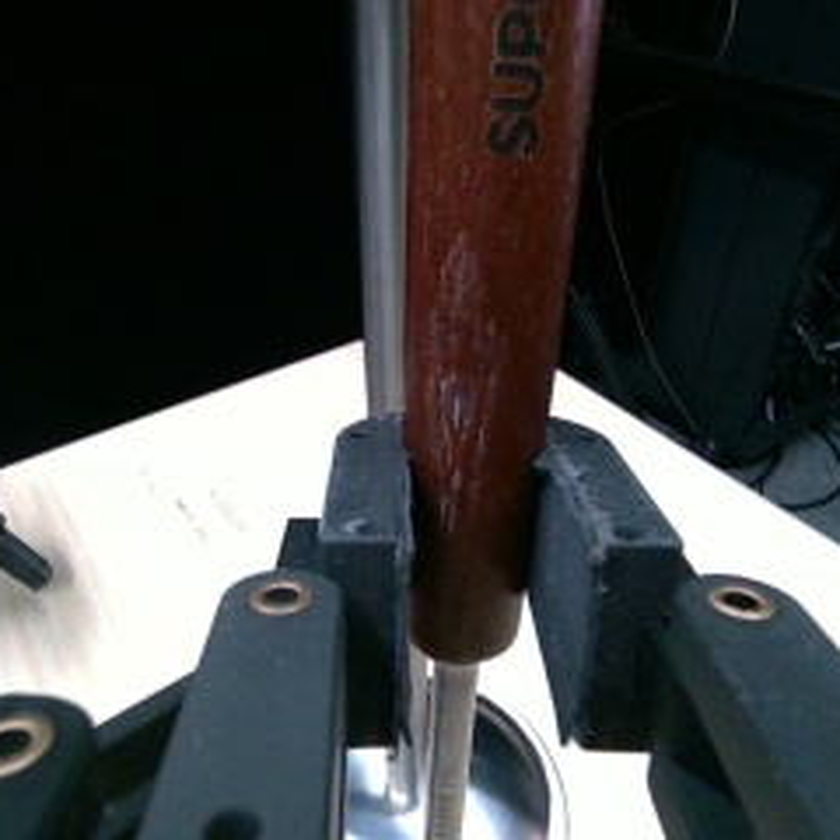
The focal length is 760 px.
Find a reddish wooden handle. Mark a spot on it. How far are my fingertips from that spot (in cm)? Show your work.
Where the fingertips would meet: pixel (451, 464), depth ≈ 11.2 cm
Reddish wooden handle: pixel (502, 50), depth ≈ 6.8 cm
Forward = object depth - fingertip depth = 6.8 - 11.2 = -4.4 cm
Right of the fingertips ≈ 0.1 cm
Down from the fingertips ≈ -4.0 cm
Distance = √(forward² + right² + down²) = √((-4.4)² + 0.1² + (-4.0)²) = 5.9 cm
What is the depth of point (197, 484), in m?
0.549
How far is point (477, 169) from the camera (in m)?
0.073
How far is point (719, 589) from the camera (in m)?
0.070
